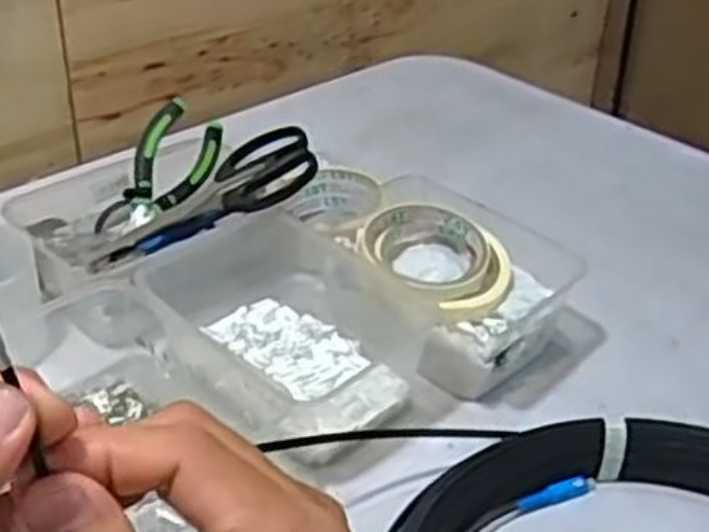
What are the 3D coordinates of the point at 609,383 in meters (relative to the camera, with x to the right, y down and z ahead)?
(0.173, 0.080, 0.653)

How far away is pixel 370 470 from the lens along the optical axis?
0.612m

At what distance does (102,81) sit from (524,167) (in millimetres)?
431

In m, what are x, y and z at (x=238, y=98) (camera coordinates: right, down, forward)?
(-0.128, -0.190, 1.140)

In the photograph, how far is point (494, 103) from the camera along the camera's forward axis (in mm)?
1010

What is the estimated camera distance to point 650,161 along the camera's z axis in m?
0.911

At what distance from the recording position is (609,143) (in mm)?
946

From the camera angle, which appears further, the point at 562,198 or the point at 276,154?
the point at 562,198

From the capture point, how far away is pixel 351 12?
3.994 feet

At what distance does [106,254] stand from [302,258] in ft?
0.450

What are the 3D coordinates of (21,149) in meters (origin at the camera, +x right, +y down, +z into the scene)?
(-0.315, -0.111, 0.990)

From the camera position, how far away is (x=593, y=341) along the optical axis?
699 mm

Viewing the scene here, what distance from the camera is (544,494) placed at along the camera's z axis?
1.864 feet

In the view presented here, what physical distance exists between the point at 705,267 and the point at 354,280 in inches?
11.62

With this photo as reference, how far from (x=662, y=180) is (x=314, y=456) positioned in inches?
17.75

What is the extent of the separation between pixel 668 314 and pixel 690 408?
101mm

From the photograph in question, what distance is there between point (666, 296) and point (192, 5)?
1.953ft

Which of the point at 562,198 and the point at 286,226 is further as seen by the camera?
the point at 562,198

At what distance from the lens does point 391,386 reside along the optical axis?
62.7cm

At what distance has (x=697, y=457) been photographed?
1.818ft
